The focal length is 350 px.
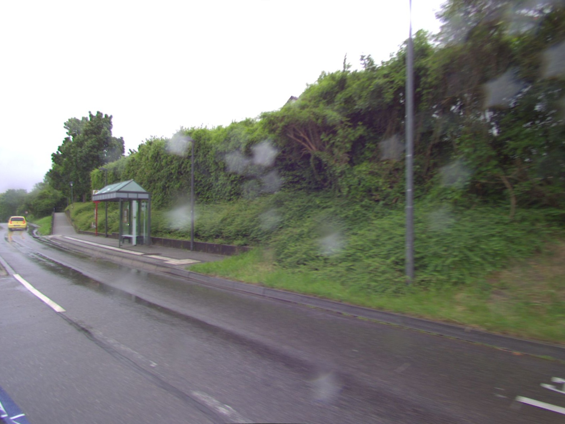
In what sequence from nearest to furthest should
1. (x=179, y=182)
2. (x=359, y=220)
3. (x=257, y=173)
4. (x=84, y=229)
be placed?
(x=359, y=220) < (x=257, y=173) < (x=179, y=182) < (x=84, y=229)

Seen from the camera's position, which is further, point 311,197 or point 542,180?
point 311,197

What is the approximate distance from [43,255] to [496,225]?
15708 millimetres

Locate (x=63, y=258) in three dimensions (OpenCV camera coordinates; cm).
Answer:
(-810, 168, 1268)

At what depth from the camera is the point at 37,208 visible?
225 feet

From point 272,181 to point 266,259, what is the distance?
4677 millimetres

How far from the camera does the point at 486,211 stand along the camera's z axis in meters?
7.38

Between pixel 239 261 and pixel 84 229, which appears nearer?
pixel 239 261

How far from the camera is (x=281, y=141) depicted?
1333cm

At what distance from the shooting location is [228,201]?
15982 mm

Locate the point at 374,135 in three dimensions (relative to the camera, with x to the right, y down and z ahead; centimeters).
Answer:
(277, -222, 1070)

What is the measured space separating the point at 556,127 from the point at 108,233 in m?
24.2

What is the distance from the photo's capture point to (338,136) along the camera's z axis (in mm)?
10919

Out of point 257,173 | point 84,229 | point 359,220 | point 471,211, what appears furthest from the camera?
point 84,229

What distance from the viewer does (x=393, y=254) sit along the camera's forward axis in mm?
7073

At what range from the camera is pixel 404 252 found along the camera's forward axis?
668cm

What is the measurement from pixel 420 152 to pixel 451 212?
2.95 meters

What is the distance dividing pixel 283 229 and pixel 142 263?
4897 millimetres

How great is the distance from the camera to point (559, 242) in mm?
6436

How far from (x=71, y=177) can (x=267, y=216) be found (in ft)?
150

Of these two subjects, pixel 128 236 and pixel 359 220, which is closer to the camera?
pixel 359 220

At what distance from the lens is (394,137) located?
10151 millimetres

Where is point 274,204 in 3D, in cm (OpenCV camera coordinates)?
(-29, -26, 1209)
